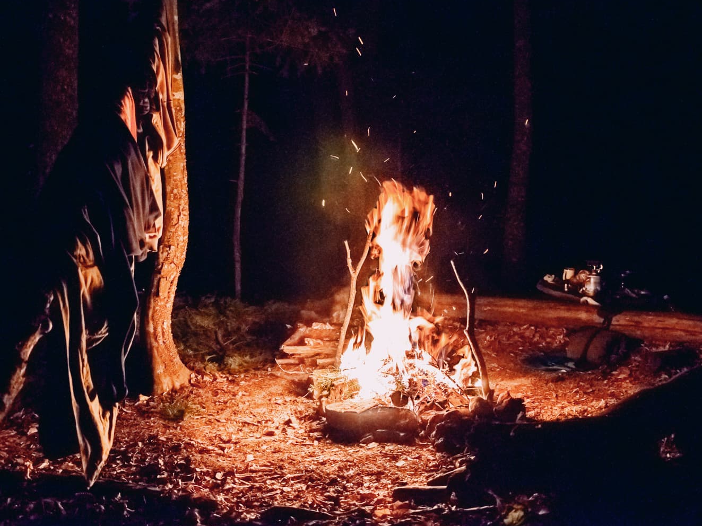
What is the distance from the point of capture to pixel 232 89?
539 inches

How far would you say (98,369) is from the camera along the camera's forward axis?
440 cm

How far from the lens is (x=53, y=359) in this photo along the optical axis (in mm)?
4106

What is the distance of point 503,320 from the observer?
10184 mm

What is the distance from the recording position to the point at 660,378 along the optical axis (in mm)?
7623

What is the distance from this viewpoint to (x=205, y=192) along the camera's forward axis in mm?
14160

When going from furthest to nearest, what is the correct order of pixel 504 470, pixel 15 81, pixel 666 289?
1. pixel 666 289
2. pixel 15 81
3. pixel 504 470

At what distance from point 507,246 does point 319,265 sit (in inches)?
164

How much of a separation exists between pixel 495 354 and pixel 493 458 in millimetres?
4139

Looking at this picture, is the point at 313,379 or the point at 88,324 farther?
the point at 313,379

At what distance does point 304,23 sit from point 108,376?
8.37m

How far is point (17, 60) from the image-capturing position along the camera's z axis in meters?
8.82

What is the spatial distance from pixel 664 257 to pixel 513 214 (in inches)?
156

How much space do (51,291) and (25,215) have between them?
63 cm

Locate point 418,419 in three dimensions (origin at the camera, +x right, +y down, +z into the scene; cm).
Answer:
(68, 158, 629)

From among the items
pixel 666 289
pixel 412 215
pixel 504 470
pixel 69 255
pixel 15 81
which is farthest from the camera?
pixel 666 289

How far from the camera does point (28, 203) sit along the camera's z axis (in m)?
6.58

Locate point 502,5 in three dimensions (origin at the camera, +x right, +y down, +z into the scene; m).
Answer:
(3.35, -5.72, 13.79)

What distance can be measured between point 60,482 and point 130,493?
581 mm

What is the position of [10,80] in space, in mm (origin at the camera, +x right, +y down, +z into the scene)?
(-5068, -2724, 9244)

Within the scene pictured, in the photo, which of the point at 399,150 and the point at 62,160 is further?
the point at 399,150

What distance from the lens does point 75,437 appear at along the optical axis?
165 inches
